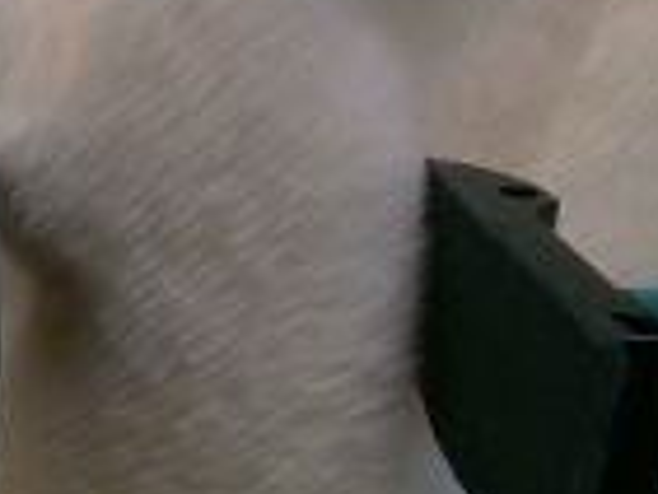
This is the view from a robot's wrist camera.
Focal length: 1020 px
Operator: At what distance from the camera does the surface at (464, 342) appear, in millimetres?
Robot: 98
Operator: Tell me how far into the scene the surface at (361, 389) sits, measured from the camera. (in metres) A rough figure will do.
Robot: 0.10
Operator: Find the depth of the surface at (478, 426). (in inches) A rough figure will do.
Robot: 4
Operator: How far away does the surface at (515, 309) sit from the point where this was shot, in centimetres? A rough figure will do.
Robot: 9
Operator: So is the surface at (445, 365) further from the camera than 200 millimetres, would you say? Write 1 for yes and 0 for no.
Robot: 0
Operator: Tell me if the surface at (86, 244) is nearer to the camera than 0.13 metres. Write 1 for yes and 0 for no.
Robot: 1
